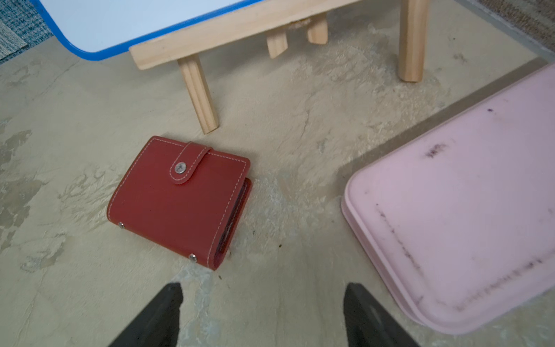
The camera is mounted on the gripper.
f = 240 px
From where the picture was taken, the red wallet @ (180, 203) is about 18.1 cm away.
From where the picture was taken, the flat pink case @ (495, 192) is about 13.8 cm away.
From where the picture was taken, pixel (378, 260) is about 14.4 cm away.
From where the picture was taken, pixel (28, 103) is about 29.7 cm away.
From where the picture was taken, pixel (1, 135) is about 28.2 cm away.
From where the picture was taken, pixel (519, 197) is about 13.6 cm away.
